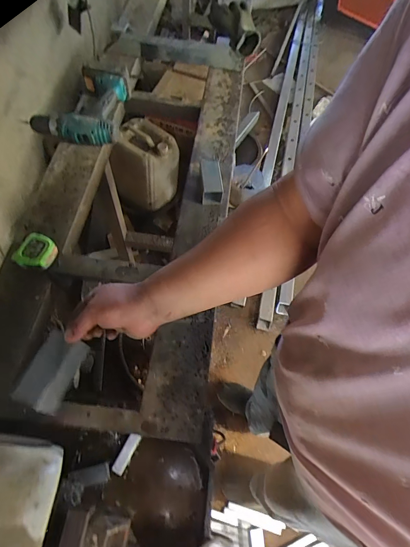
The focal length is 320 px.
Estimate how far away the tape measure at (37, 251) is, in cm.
56.9
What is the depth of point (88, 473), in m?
0.566
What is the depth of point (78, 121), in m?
0.696
